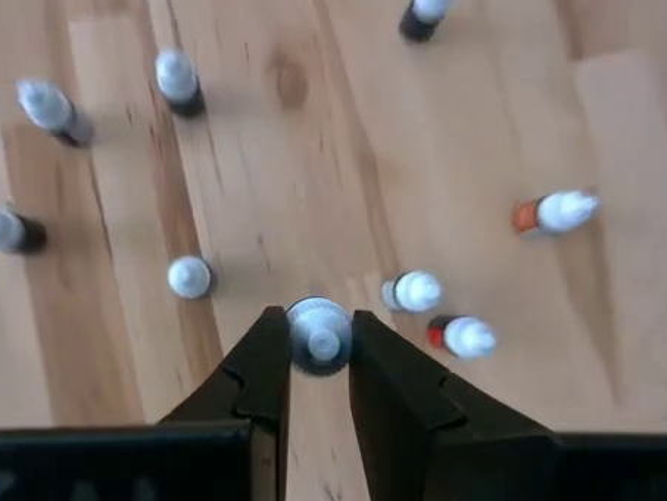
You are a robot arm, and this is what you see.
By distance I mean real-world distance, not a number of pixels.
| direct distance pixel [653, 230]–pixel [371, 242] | 16 cm |
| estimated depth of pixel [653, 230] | 28 cm |
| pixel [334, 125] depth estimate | 26 cm |
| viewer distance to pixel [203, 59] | 25 cm |
